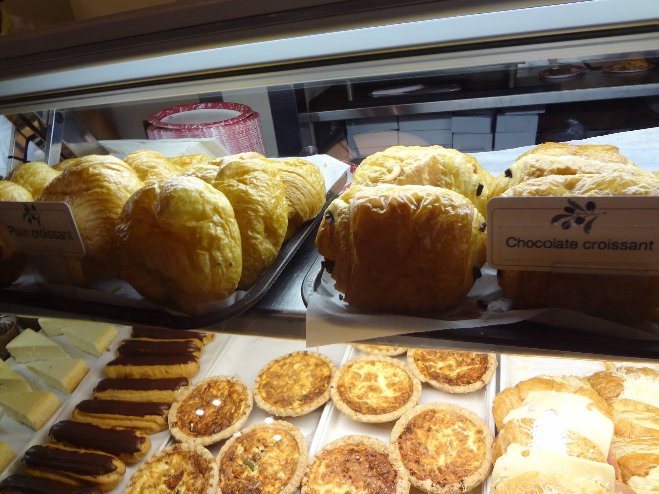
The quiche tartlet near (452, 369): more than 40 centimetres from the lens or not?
yes
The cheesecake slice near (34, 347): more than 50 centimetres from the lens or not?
yes
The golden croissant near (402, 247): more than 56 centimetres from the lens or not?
no
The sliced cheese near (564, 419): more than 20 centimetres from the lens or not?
yes
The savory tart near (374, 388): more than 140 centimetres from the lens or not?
no
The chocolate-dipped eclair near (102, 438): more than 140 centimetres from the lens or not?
no
